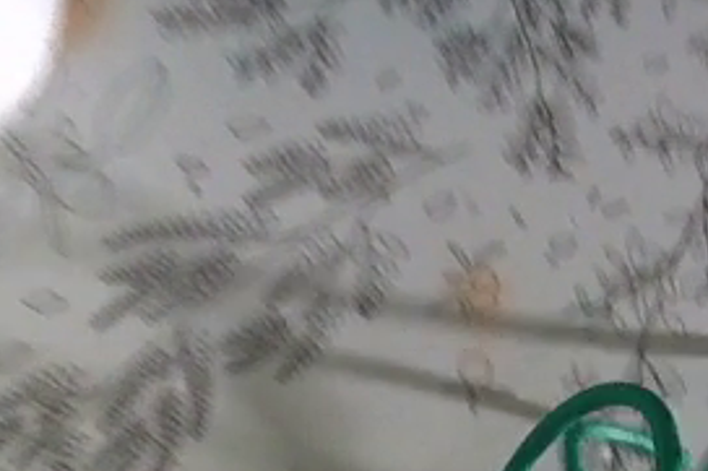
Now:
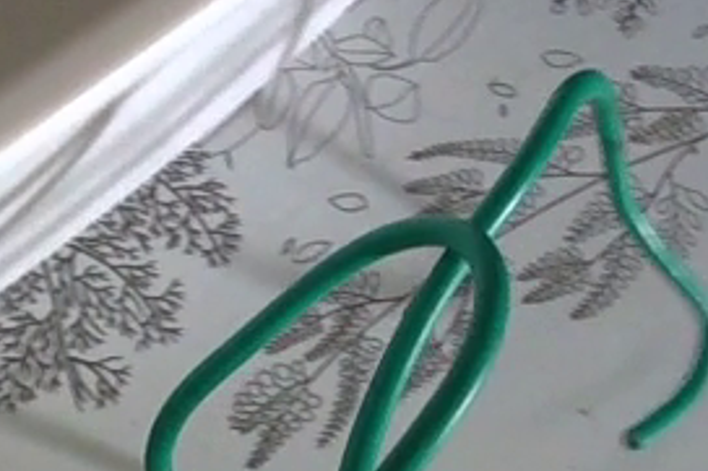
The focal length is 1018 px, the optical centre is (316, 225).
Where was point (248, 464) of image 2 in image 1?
out of view
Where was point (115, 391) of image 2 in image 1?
out of view
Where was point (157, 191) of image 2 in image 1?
out of view
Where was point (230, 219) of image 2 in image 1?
out of view
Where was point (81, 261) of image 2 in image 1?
out of view
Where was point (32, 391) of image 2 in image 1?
out of view
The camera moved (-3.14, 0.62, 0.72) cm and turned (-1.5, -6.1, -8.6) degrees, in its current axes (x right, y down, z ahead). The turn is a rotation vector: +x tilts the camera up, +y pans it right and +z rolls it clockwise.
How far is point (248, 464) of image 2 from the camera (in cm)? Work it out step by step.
In image 1: out of view, so can't triangulate
Depth ≈ 13.9 cm
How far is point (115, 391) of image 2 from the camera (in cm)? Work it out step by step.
In image 1: out of view, so can't triangulate
Depth ≈ 14.0 cm
